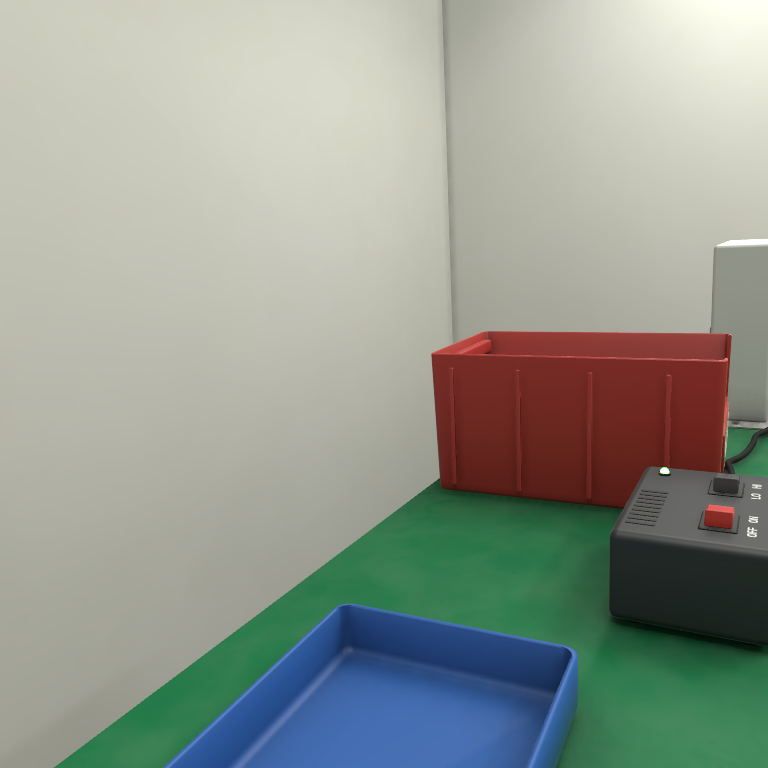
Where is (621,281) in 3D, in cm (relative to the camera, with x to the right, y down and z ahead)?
(71.6, -30.9, 221.0)

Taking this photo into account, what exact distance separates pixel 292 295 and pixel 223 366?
282 millimetres

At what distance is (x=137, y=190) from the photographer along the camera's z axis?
4.113 ft

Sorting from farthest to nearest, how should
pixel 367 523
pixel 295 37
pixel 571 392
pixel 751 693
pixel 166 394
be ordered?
pixel 367 523 > pixel 295 37 > pixel 166 394 > pixel 571 392 > pixel 751 693

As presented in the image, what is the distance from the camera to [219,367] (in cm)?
146.0

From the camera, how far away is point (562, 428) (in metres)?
0.598

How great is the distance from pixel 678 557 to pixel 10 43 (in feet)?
3.618

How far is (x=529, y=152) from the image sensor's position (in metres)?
2.265

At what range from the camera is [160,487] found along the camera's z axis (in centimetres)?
133.4

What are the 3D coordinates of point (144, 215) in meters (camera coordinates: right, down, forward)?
(-0.415, -0.292, 1.270)

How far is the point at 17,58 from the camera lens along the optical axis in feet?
3.437

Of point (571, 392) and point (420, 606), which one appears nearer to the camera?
point (420, 606)

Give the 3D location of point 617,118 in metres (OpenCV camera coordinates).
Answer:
(0.678, -0.771, 2.128)

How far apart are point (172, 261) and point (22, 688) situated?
0.737 m

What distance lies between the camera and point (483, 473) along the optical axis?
2.094 feet

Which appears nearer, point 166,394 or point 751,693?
point 751,693

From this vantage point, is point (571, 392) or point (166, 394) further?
point (166, 394)

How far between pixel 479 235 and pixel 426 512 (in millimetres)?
1899

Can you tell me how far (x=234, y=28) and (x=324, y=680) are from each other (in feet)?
4.594

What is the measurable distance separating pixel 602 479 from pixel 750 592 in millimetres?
216

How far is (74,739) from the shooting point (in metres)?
1.192

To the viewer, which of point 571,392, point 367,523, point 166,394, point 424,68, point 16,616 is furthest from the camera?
point 424,68

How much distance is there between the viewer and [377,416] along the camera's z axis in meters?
2.055
